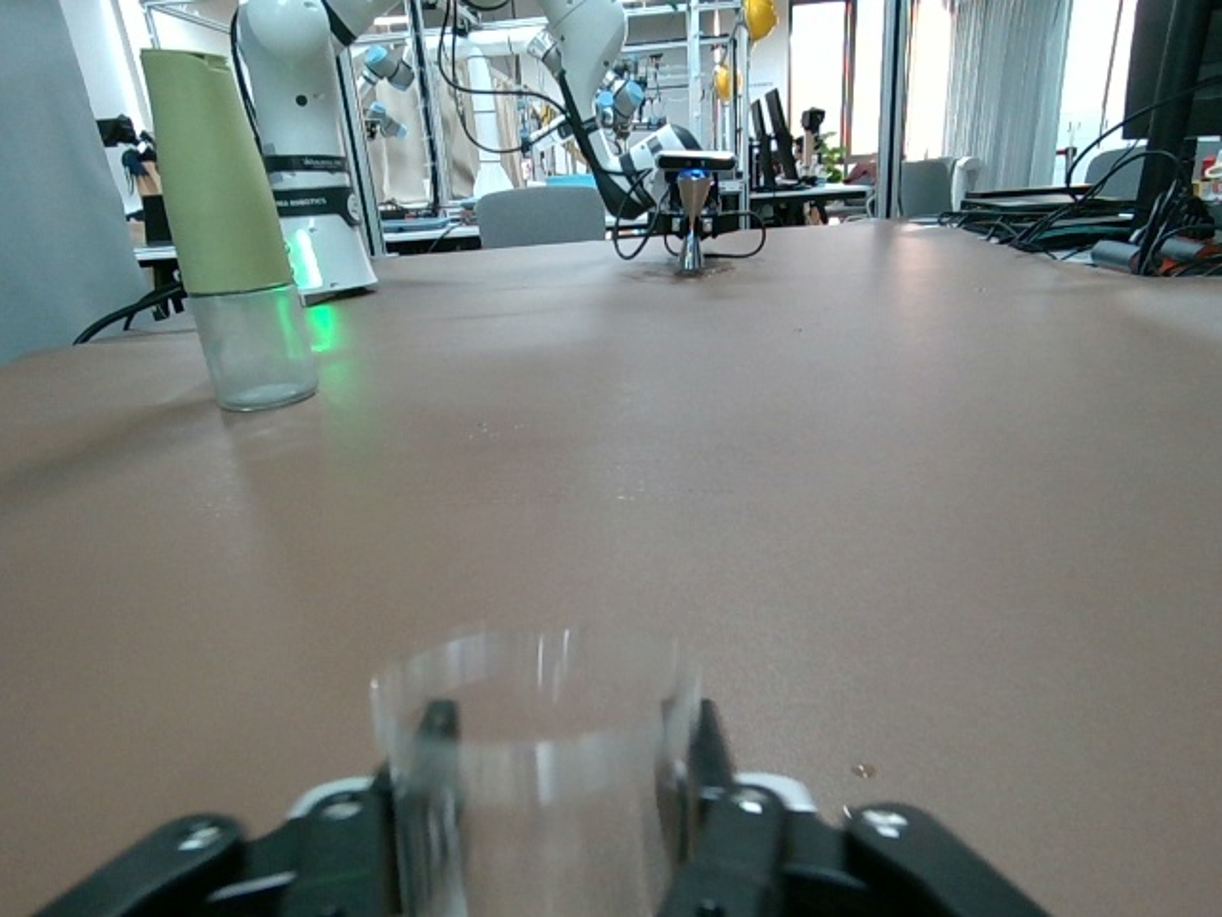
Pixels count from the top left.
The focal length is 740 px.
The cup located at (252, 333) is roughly 69 mm across.
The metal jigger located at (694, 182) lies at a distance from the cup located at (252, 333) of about 610 mm.
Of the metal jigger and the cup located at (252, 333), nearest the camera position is the cup.
